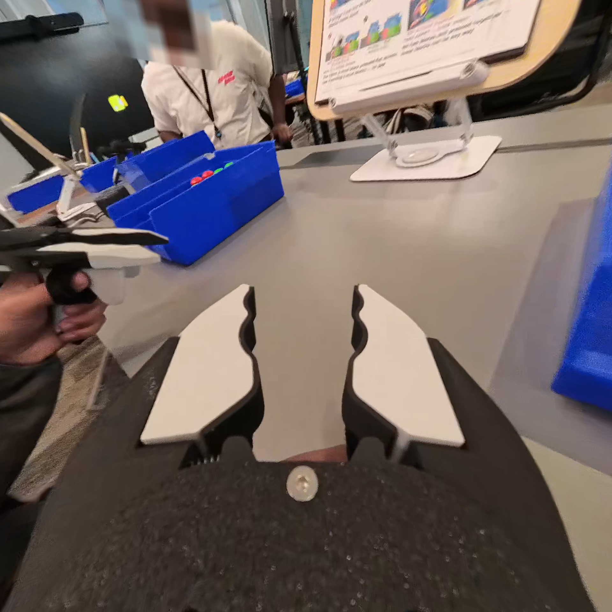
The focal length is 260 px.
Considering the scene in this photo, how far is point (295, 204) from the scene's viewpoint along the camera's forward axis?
0.508 metres

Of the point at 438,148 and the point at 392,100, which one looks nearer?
the point at 392,100

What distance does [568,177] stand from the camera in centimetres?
31.5

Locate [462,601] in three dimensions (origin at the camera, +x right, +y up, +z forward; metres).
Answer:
(0.023, -0.042, 0.037)

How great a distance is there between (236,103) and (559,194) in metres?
1.378

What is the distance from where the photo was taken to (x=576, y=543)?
11.6cm

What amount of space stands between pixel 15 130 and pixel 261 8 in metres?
5.475

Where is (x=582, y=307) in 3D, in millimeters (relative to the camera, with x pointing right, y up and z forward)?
(118, -1, 110)

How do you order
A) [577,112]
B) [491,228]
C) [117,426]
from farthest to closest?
[577,112] > [491,228] > [117,426]

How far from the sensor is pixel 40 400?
0.928ft

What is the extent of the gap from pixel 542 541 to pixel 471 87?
0.427m

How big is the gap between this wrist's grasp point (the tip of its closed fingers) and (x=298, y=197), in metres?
0.445

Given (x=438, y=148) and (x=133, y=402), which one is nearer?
(x=133, y=402)

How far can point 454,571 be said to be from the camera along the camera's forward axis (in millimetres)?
40

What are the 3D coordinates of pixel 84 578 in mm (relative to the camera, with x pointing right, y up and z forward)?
(-33, -41, 38)

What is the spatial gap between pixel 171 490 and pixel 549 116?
0.719 metres

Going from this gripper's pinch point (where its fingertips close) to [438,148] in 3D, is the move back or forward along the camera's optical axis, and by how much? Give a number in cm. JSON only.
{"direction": "forward", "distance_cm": 34.0}

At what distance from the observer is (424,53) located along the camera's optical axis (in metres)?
0.325

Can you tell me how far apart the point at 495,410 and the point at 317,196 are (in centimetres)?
49.9

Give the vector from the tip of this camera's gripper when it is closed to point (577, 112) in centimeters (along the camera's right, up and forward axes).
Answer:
(46.4, 32.0, 29.4)

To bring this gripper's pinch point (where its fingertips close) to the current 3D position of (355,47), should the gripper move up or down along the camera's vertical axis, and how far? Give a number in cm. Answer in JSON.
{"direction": "up", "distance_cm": 37.3}

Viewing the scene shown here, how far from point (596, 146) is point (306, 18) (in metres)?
5.994

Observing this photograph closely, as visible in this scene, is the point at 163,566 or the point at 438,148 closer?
the point at 163,566

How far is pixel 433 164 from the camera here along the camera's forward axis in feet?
1.469

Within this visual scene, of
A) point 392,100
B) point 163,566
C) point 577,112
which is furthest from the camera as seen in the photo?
point 577,112

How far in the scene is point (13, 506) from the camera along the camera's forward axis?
325 mm

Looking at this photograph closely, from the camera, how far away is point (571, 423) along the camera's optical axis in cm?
14.7
